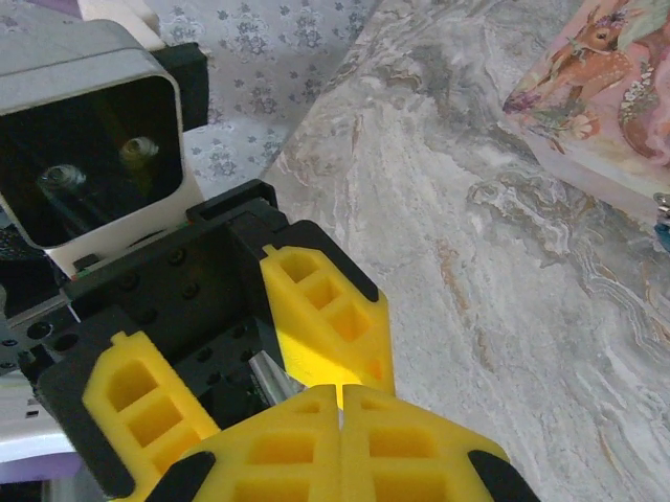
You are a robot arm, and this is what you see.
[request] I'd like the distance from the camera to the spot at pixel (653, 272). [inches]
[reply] The depth is 10.5 in.
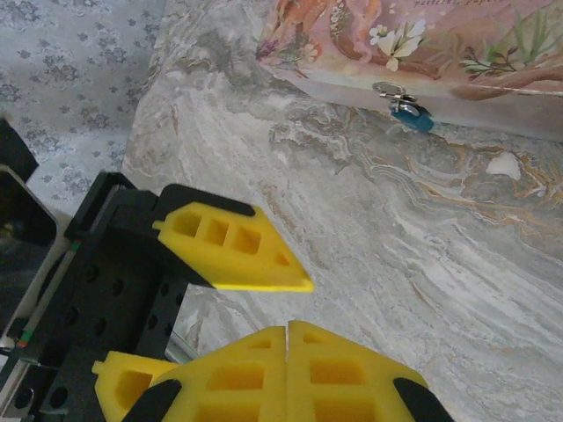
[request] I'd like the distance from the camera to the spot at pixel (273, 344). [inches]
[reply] The depth is 3.1 in.
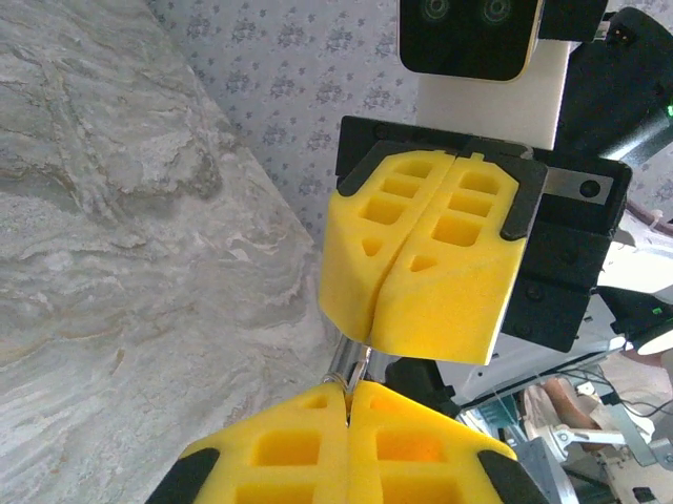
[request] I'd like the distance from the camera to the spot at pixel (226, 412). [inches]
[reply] The depth is 15.3 in.
